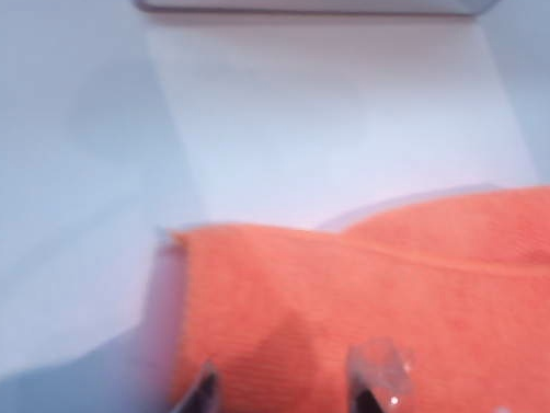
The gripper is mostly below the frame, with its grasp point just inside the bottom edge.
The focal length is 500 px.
For the fingertips to be even with the cloth at <433, 303>, the arm must advance 0.060 m.
The lateral correction needed for the cloth at <433, 303> is to the right.
